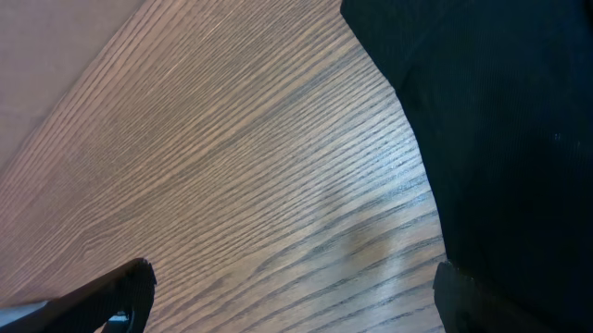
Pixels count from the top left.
Q: Is point <166, 95> more distant from the camera than 140 mm? Yes or no?
A: yes
Q: In this photo, does point <21, 119> lie less than 100 mm from the point the shot was taken from? Yes or no?
A: no
Q: Which of the two, point <190, 113> or point <337, 56>, is further from the camera?
A: point <190, 113>
Q: How far is point <190, 113> away from point <337, 56>, in mm?
A: 125 mm
Q: Which of point <441, 106> and point <44, 74> is the camera farther from?
A: point <44, 74>
Q: how far point <450, 240> from point <441, 106>
In mm, please.
A: 67 mm
Q: Can you tell how far point <450, 240> is from the camera, in mm?
A: 151 mm
